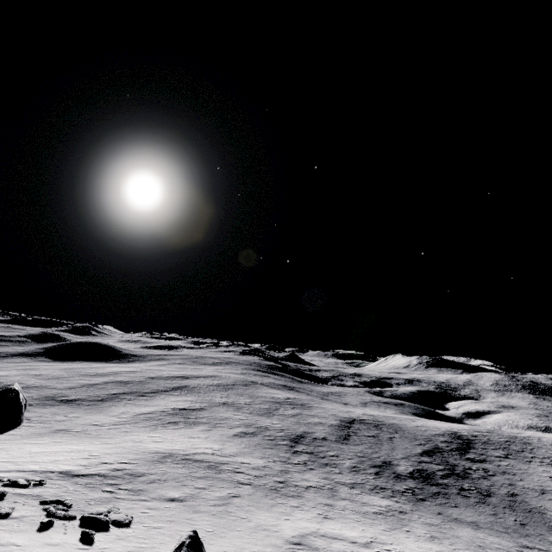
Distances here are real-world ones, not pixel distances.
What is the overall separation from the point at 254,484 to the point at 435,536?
1401 cm

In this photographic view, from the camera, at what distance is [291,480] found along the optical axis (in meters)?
25.4

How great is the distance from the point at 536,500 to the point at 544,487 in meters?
5.25

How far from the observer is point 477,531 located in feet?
76.8

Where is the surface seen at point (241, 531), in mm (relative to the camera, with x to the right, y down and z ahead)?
(-1887, 13812, 14906)

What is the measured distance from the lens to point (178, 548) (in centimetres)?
644

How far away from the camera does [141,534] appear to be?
12.6m

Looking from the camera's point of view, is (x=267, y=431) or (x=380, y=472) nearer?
(x=380, y=472)

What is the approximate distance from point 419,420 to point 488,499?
3754 centimetres

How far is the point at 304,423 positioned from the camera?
4816 cm

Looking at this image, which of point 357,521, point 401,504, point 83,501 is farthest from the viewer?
point 401,504

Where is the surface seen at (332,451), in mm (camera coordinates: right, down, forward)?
(7503, 23311, 36656)

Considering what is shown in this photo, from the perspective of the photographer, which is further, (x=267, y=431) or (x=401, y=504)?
(x=267, y=431)

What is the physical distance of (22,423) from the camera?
40125 millimetres

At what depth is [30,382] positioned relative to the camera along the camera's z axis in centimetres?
6662

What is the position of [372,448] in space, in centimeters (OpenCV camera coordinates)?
(1379, 2479, 3956)

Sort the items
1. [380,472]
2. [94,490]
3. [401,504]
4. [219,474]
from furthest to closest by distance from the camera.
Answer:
[380,472]
[401,504]
[219,474]
[94,490]

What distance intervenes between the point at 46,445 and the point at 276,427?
29.3 m

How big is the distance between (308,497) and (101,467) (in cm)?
1645

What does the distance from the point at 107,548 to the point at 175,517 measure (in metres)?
5.33

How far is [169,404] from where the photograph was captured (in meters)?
55.5

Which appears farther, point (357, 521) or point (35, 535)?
point (357, 521)

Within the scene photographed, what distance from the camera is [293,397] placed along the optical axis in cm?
7450
